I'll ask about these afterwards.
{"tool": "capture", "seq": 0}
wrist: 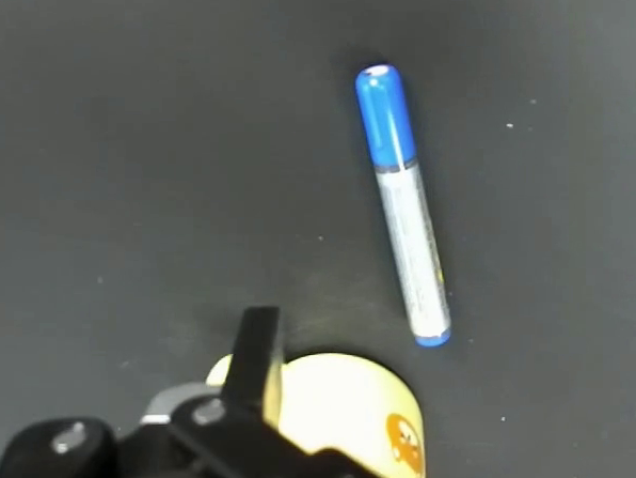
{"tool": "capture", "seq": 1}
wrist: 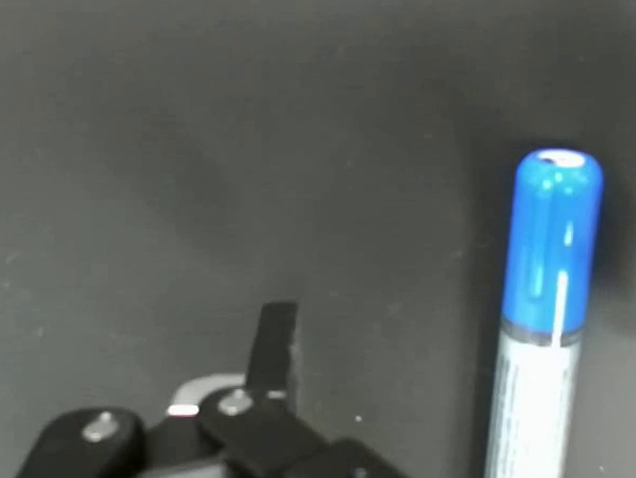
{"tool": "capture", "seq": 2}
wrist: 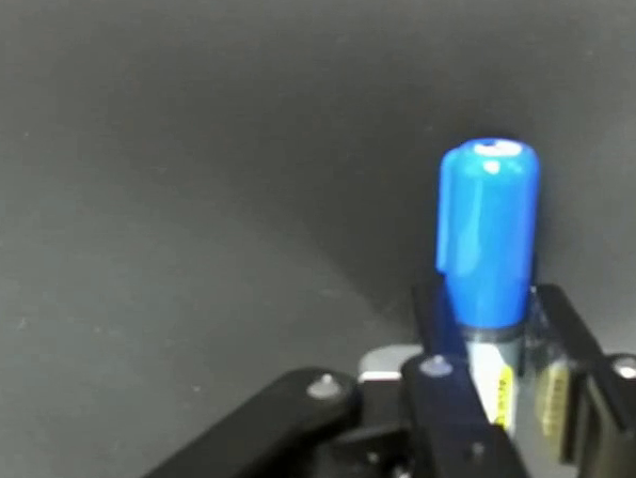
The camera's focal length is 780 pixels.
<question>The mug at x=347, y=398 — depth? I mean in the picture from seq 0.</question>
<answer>36.2cm</answer>
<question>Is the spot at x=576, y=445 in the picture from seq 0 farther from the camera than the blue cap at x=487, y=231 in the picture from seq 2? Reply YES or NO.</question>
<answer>YES</answer>
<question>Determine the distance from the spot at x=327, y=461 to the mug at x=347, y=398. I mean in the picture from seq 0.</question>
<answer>26.9cm</answer>
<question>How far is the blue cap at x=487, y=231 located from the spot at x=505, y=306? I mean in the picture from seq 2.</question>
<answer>1.7cm</answer>
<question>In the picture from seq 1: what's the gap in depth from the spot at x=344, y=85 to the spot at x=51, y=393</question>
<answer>4.2cm</answer>
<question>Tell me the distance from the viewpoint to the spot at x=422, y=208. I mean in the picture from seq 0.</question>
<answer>32.9cm</answer>
